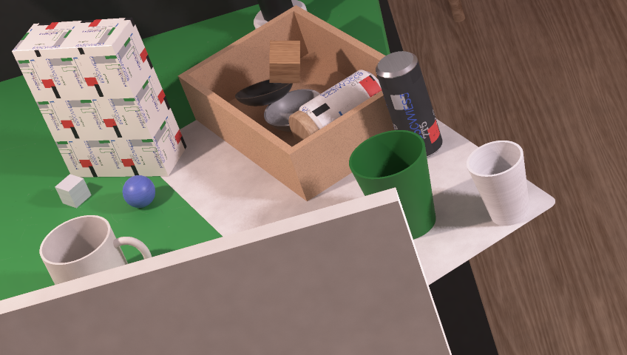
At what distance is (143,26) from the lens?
250.3cm

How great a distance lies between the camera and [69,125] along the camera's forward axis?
7.196 ft

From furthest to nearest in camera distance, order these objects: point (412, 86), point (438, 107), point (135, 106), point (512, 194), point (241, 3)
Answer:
point (438, 107)
point (241, 3)
point (135, 106)
point (412, 86)
point (512, 194)

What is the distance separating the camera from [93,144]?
2202 millimetres

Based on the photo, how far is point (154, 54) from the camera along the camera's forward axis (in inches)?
97.14

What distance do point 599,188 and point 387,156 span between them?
1534 millimetres

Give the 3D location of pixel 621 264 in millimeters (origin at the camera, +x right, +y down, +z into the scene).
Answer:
(599, 169, 3191)

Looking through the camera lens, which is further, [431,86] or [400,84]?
[431,86]

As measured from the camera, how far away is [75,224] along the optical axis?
79.23 inches

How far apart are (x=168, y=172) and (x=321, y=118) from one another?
0.793 ft

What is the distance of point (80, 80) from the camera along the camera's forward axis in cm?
213.2

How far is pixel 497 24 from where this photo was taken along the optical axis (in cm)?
401.1

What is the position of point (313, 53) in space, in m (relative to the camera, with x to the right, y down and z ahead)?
(-0.001, -0.175, 2.317)

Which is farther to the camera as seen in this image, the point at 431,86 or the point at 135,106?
the point at 431,86

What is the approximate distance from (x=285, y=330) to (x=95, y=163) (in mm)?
802

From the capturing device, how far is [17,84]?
2.518m

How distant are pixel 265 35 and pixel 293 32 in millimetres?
46
